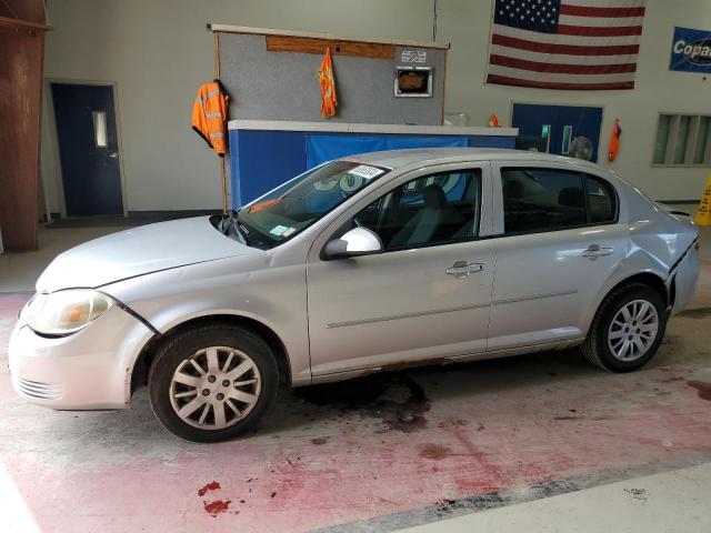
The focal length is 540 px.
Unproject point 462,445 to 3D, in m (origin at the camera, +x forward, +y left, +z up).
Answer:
(2.87, -0.57, -0.96)

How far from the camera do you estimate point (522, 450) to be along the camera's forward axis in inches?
112

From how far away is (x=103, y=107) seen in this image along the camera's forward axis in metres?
9.53

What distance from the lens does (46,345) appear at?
8.34 feet

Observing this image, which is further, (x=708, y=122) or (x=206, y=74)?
(x=708, y=122)

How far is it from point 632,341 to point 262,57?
5205mm

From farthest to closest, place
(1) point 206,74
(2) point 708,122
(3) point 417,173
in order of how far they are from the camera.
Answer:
(2) point 708,122 → (1) point 206,74 → (3) point 417,173

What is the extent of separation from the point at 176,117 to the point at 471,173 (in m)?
7.91

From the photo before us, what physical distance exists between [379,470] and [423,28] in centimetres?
996

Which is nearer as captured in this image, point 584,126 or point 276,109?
point 276,109

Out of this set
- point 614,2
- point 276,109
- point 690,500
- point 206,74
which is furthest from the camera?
point 614,2

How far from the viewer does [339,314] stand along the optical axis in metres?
2.88

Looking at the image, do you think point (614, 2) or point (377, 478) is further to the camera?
point (614, 2)

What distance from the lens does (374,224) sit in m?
3.03

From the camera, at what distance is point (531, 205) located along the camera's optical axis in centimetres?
335

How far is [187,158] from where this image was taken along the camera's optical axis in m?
9.98

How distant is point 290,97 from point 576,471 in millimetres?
5602

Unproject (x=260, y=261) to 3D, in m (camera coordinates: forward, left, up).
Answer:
(2.75, 0.48, 0.03)

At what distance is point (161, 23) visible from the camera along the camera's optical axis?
9375 mm

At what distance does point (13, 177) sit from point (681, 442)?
7.83 metres

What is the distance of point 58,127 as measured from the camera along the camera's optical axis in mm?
9531

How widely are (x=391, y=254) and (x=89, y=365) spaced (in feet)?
5.26

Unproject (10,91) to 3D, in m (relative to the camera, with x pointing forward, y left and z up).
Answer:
(6.88, 4.40, 2.23)
